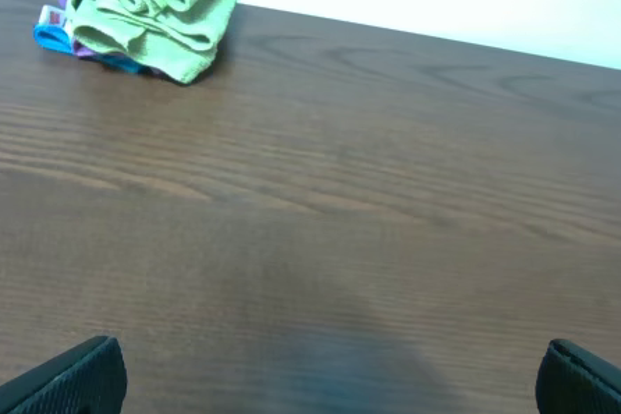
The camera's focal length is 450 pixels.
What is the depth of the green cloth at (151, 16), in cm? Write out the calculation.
True size ≈ 13.8 cm
Edges: (68, 16), (229, 16)
Apparent size = 229 - 68 = 161 px
Distance from the camera = focal length * true size / apparent size = 450 * 13.8 / 161 = 38.6 cm
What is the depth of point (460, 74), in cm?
53.0
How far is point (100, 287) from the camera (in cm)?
25.3
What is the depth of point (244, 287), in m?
0.27
